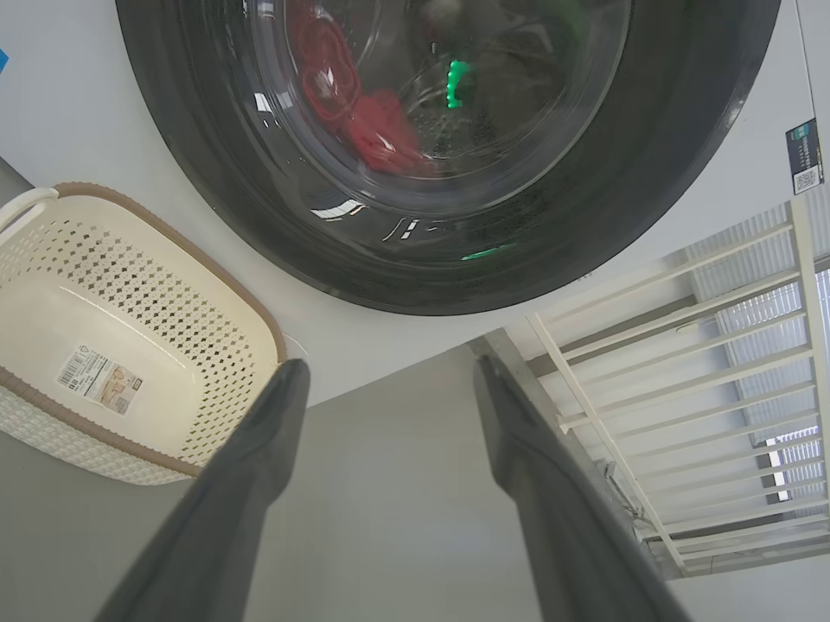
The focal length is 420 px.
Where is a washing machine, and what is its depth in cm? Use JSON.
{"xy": [438, 148], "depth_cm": 46.2}
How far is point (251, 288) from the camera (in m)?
0.53
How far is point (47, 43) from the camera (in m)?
0.37
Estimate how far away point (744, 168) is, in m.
0.37
